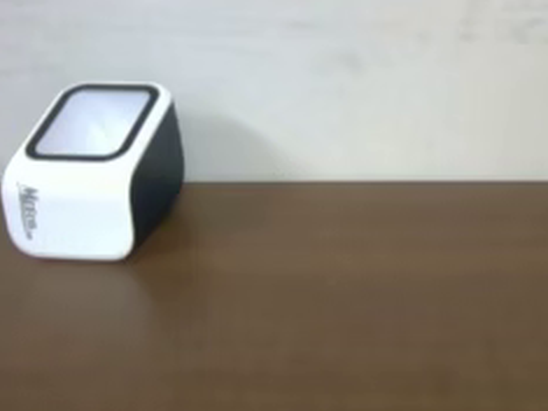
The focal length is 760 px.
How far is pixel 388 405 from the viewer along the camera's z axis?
14.67 inches

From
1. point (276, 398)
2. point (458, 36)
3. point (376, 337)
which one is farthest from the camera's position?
point (458, 36)

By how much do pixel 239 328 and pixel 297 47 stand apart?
0.820ft

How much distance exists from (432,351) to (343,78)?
0.273 metres

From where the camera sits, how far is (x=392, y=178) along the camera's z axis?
0.639 metres

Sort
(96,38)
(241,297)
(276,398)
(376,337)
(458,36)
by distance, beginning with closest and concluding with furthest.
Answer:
(276,398) < (376,337) < (241,297) < (458,36) < (96,38)

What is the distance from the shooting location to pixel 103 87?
2.006 feet

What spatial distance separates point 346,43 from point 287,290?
21.4 cm

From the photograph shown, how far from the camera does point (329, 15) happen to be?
0.593 meters

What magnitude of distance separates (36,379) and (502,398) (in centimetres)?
24.8

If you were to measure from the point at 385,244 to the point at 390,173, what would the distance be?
0.387 feet

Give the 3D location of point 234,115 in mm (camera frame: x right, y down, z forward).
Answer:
(-28, -72, 646)

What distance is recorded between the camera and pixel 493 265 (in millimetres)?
488

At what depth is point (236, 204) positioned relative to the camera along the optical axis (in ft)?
2.048

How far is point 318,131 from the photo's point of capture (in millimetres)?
636

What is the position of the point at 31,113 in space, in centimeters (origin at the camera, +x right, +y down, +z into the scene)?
(-19.0, -7.3, 68.4)

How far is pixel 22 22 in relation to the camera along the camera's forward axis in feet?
2.137

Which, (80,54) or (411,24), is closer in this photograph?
(411,24)

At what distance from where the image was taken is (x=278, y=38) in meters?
0.610

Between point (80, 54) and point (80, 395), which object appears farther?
point (80, 54)

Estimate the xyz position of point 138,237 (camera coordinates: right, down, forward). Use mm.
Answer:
(-88, 23, 552)

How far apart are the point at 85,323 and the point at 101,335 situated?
21mm
